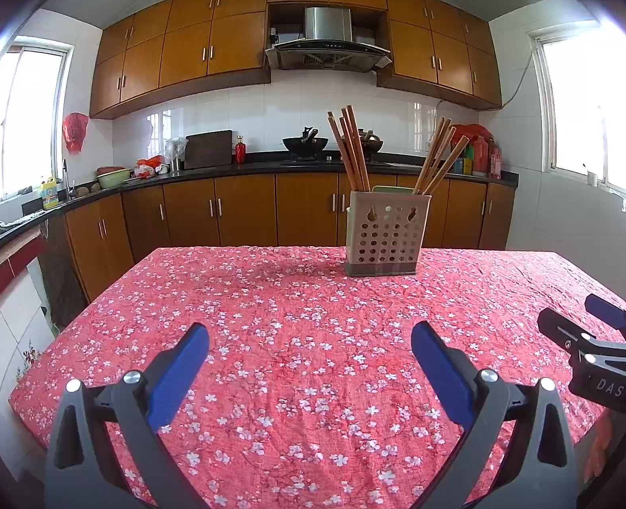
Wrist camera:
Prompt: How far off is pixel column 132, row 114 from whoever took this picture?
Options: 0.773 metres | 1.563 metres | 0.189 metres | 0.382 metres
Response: 1.563 metres

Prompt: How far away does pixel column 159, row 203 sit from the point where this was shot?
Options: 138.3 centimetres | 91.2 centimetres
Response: 138.3 centimetres

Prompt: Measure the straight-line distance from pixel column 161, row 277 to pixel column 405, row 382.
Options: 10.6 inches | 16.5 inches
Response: 16.5 inches

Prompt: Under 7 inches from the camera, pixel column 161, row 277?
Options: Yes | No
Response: No

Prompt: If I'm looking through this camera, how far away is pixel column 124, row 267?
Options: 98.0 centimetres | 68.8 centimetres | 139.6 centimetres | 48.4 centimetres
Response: 139.6 centimetres

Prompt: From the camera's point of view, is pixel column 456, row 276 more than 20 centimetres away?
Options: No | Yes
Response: Yes

